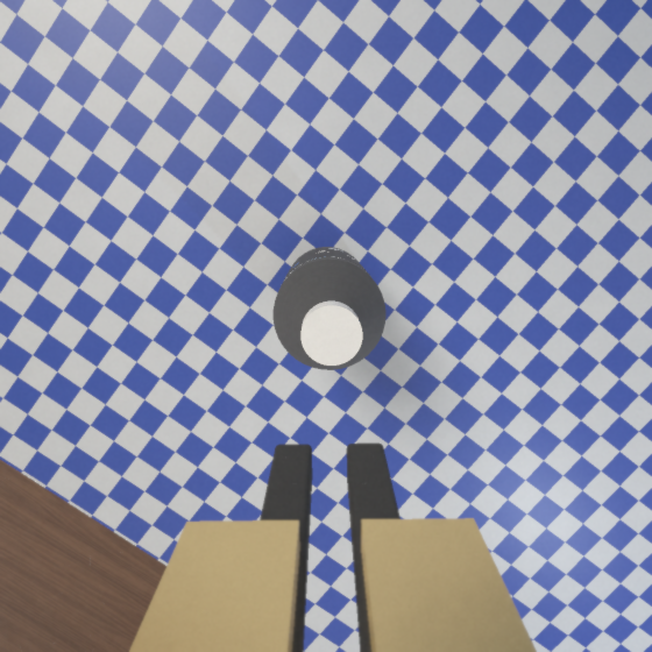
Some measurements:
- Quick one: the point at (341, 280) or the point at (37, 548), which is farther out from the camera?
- the point at (37, 548)
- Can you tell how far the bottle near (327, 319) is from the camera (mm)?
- 249 mm
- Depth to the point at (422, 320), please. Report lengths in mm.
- 420 mm
